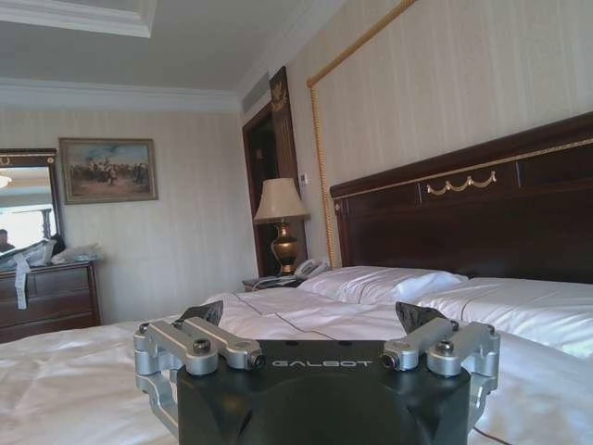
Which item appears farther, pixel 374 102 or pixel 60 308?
pixel 60 308

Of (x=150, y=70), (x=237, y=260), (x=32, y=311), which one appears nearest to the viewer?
(x=32, y=311)

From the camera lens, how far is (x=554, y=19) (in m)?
1.198

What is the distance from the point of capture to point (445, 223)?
162.4 cm

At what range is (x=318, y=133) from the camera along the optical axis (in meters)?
2.599

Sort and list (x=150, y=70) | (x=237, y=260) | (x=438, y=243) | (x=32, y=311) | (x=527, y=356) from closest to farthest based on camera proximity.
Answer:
(x=527, y=356) < (x=438, y=243) < (x=32, y=311) < (x=150, y=70) < (x=237, y=260)

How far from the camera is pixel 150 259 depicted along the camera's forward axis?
353.8cm

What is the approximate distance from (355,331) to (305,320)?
0.226 metres

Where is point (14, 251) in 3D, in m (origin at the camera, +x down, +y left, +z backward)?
(0.200, 2.122, -2.732)

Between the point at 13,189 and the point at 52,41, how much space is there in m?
1.285

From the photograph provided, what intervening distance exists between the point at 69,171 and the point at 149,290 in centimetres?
131.9

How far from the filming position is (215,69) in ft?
11.173

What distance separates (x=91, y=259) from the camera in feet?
9.454

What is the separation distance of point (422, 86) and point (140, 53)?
2.342m

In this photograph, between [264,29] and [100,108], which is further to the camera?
[100,108]

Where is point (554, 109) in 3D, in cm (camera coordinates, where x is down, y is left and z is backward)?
(-39.2, -88.4, -121.8)

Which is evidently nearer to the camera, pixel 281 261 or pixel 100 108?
pixel 281 261

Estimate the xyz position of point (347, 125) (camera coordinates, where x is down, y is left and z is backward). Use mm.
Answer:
(-627, -344, -2280)

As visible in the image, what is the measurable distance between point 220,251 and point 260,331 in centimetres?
285.3

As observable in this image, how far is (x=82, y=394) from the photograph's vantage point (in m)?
0.869

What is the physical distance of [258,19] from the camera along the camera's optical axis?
106.22 inches

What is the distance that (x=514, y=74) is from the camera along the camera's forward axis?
1.327 meters

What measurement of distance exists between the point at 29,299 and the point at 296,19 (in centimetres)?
289.2
